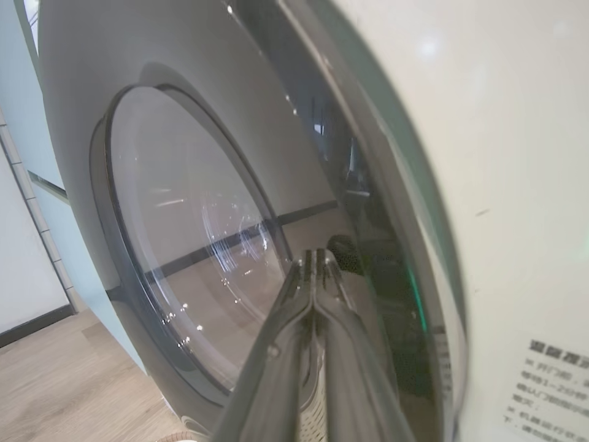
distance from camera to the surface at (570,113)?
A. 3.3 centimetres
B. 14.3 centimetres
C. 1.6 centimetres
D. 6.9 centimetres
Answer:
D
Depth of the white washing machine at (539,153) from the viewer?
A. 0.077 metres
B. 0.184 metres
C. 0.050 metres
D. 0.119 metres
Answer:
A
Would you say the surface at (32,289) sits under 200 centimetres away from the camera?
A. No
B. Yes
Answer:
B
